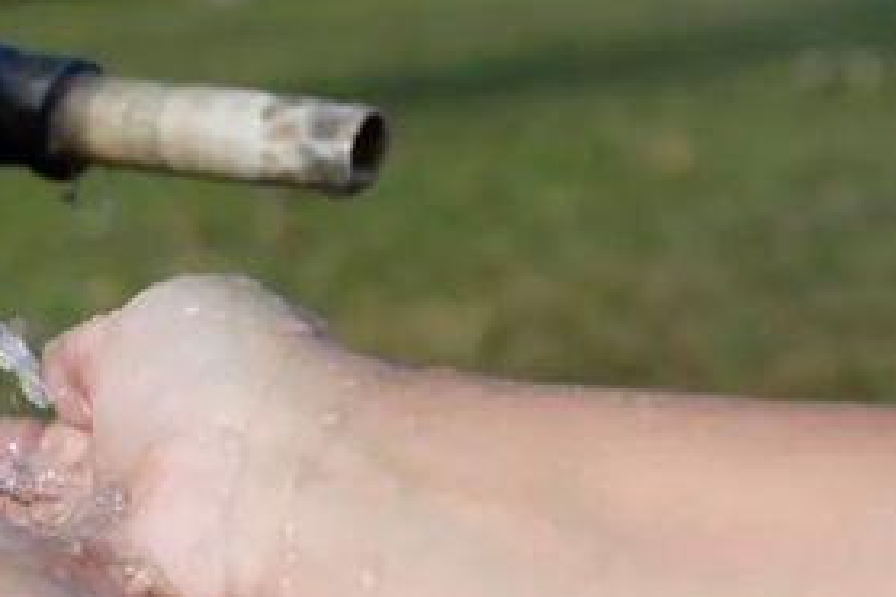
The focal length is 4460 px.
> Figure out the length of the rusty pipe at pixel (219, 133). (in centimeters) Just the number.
8.2
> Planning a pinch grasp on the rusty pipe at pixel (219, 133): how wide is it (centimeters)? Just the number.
2.2
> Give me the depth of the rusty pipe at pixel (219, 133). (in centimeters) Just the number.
109.2
